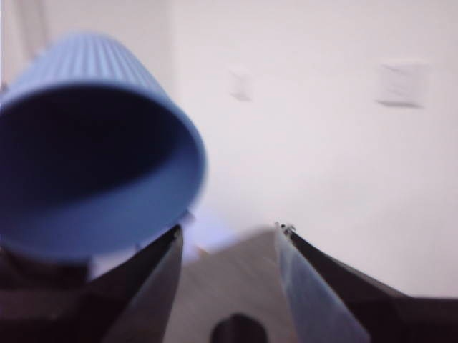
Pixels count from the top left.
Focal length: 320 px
**Along the approach direction, how far is the pale blue ribbed cup past the fingertips?
(A) 0.11 m (B) 0.01 m (C) 0.06 m (D) 0.03 m**
C

**Which way is the pale blue ribbed cup from the fingertips, left or right, and how far?
(A) left 0.09 m (B) right 0.09 m**
A

